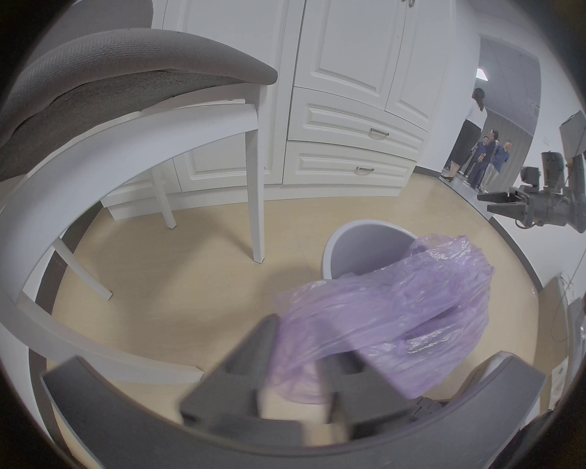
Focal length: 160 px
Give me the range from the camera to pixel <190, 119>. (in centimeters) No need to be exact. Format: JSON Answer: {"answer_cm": 10}
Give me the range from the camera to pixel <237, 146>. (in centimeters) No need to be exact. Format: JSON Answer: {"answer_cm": 48}
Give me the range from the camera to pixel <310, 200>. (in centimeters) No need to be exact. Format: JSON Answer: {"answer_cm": 73}
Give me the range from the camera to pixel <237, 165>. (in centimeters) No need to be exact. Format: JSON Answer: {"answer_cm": 53}
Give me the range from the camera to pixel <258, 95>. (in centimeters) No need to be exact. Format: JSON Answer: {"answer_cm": 18}
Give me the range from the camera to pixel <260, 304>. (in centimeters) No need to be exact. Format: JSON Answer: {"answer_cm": 37}
